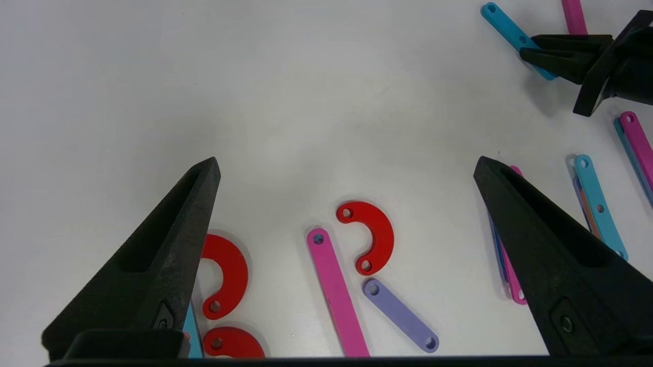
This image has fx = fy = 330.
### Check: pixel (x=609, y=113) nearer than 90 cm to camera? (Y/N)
Y.

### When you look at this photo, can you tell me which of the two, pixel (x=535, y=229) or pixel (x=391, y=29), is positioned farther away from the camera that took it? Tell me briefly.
Comparing pixel (x=391, y=29) and pixel (x=535, y=229), the more distant object is pixel (x=391, y=29).

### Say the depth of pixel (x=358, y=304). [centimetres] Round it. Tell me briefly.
Pixel (x=358, y=304) sits 30 cm from the camera.

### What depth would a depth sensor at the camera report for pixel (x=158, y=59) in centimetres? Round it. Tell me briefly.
The distance between the lens and pixel (x=158, y=59) is 31 cm.

